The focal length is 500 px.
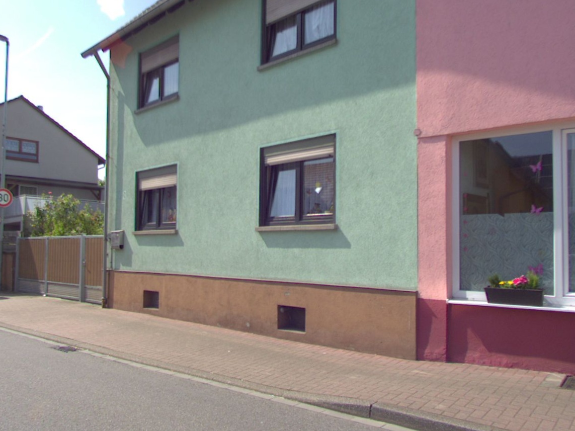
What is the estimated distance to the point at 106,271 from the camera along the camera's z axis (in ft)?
37.1

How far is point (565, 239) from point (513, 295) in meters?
0.80

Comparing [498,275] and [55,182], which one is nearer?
[498,275]

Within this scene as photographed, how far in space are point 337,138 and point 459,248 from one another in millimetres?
2318

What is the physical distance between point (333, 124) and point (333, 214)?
1.28 m

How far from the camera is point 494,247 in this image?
20.0ft

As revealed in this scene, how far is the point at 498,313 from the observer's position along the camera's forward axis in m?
5.90

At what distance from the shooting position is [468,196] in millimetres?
6300

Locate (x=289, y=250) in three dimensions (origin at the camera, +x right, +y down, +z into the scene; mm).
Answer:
(10, 537, 7858)

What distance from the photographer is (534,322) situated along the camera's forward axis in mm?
5640

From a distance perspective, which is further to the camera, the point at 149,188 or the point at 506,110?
the point at 149,188

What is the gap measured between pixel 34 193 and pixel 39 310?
20453mm

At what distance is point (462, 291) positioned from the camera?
20.2ft

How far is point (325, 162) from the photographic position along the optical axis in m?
7.95

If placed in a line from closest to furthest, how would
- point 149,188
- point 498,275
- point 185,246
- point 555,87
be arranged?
point 555,87, point 498,275, point 185,246, point 149,188

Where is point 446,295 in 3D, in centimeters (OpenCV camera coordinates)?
(189, 94, 618)

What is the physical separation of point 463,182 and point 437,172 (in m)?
0.33

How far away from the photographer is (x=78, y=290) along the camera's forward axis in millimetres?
12632

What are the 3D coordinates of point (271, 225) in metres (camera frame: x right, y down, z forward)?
(-0.27, 0.15, 8.16)

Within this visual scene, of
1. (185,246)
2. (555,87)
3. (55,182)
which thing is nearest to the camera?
(555,87)

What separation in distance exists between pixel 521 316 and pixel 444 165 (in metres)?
1.89

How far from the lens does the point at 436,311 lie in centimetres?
623

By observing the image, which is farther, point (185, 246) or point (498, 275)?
point (185, 246)
